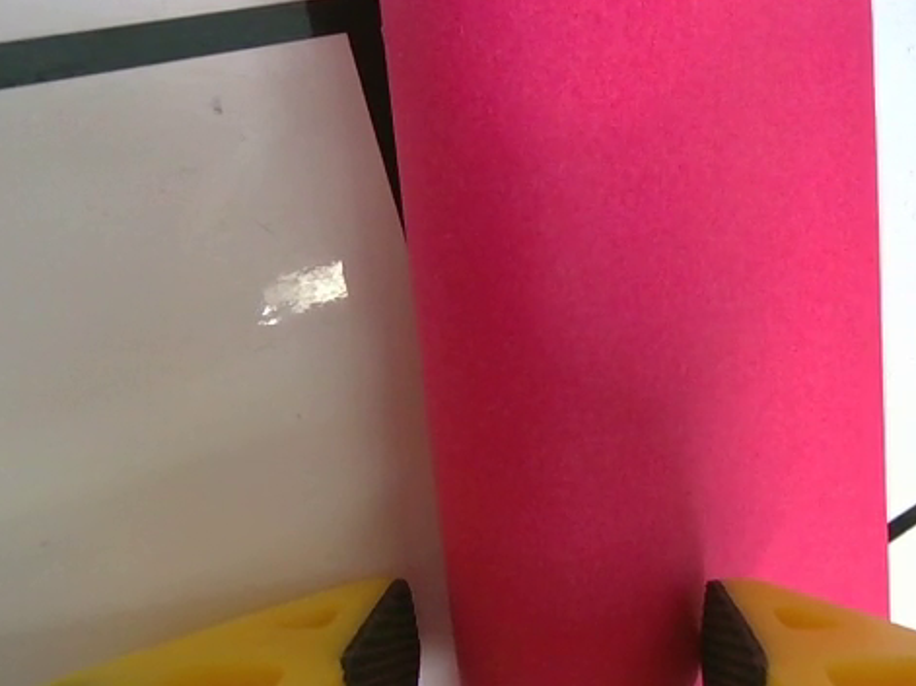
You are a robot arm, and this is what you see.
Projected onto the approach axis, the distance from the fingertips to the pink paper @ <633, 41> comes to 2 cm.
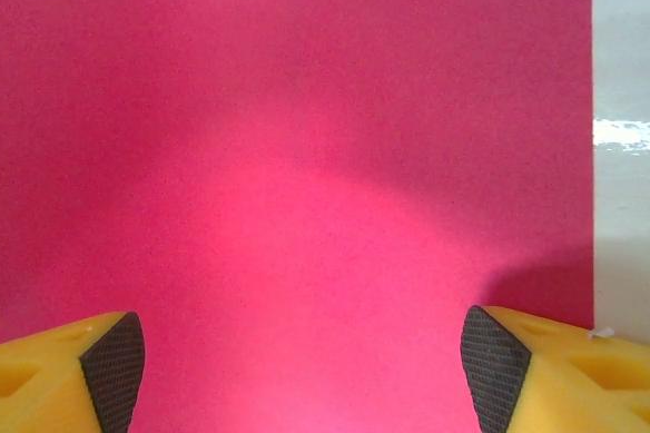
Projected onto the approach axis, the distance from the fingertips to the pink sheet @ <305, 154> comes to 5 cm.
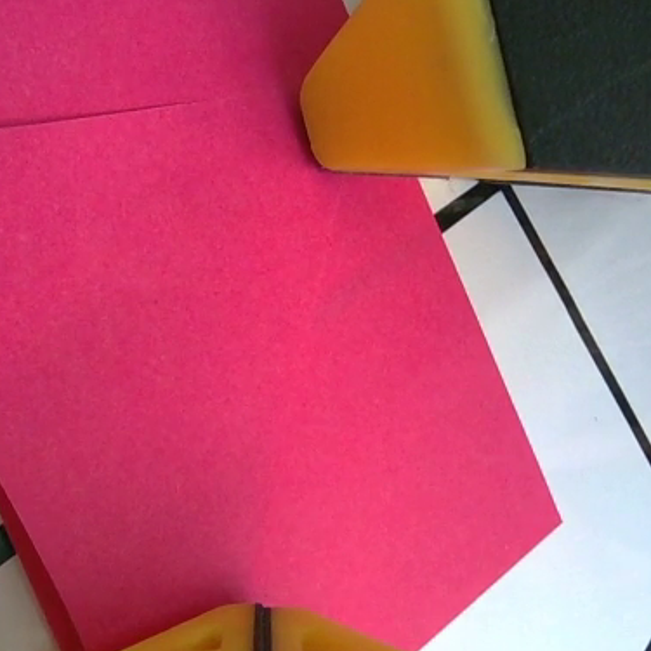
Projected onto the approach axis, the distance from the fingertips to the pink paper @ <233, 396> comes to 2 cm.
